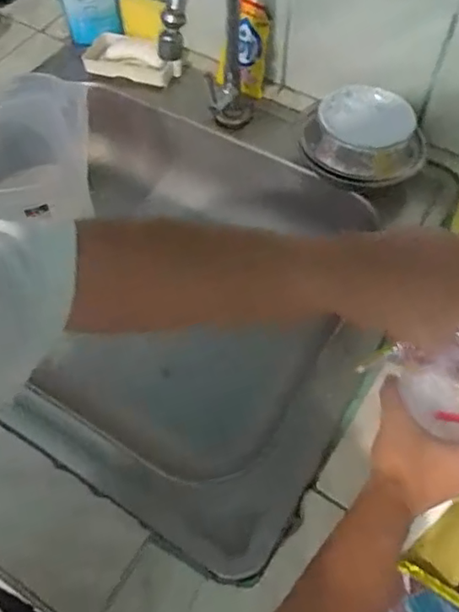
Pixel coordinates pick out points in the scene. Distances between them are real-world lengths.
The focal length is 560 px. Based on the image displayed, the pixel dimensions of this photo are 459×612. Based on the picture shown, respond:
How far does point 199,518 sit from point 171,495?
0.107 feet

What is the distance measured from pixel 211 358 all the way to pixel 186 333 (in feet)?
0.14

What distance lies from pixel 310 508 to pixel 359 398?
112mm

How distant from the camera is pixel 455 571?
0.48 m

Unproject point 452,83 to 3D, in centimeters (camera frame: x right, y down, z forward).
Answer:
(25.7, -25.8, 63.3)

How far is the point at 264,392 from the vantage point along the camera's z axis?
2.210ft

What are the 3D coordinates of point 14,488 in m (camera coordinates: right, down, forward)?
(-0.196, 0.164, 0.521)

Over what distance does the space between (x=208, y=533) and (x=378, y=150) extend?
0.45 meters

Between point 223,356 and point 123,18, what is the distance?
21.37 inches

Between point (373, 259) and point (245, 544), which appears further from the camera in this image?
point (245, 544)

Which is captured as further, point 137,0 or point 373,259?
point 137,0

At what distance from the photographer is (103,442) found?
1.805 ft

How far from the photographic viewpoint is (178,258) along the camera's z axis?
12.34 inches

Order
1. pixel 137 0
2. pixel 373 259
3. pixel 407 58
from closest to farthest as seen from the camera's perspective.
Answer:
pixel 373 259
pixel 407 58
pixel 137 0

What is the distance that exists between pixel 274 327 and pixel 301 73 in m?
0.36

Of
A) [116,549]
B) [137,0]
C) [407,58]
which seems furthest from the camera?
[137,0]

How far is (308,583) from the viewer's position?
36.9 centimetres

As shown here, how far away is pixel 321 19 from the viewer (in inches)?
26.70

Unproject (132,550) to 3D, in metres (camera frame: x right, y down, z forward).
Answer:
(-0.085, 0.212, 0.504)

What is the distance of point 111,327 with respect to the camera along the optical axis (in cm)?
33.0

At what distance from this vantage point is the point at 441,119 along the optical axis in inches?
26.66

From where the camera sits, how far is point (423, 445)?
1.420 ft

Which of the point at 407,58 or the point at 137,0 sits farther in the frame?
the point at 137,0
